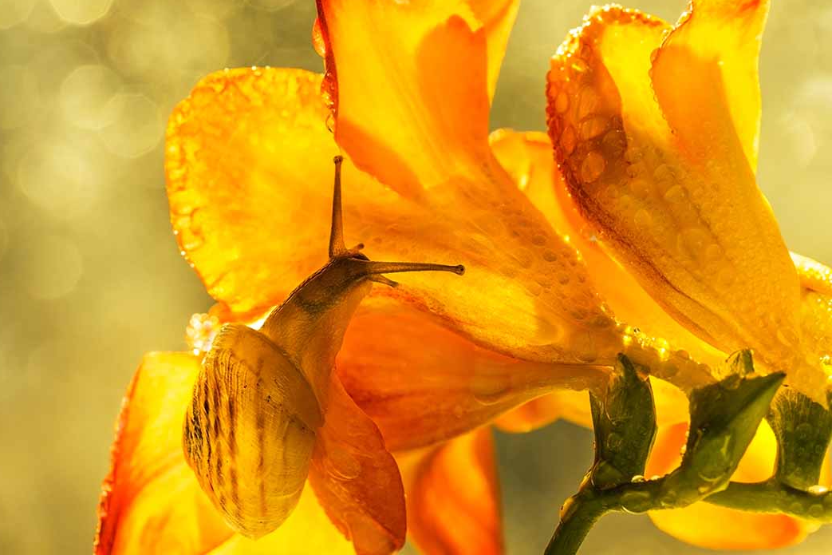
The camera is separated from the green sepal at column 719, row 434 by 107 mm.
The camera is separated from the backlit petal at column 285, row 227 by 125 mm.
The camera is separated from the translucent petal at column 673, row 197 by 120 mm.
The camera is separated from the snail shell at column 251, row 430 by 107 mm.
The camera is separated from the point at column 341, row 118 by 116 mm.
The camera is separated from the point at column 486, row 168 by 121 mm.
